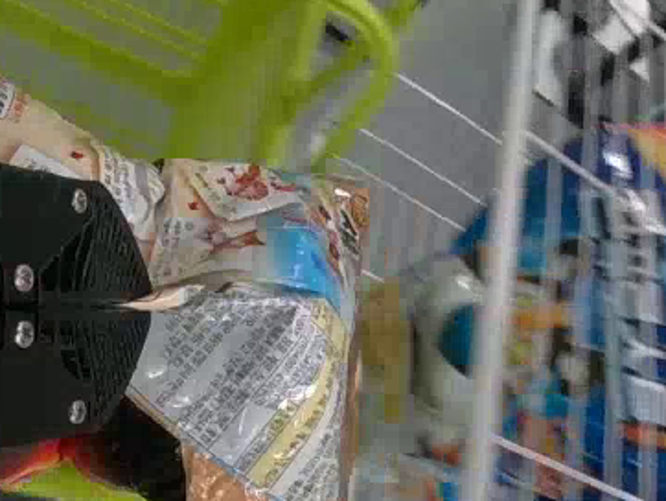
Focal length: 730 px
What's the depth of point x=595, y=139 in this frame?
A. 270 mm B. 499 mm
B. 499 mm
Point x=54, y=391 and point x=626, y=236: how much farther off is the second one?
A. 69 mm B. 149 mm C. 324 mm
C. 324 mm
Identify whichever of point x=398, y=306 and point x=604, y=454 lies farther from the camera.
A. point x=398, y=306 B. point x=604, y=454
A. point x=398, y=306
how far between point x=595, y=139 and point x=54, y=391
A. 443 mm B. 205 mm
A. 443 mm
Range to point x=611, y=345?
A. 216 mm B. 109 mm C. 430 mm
C. 430 mm
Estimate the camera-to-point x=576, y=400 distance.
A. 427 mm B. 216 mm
A. 427 mm
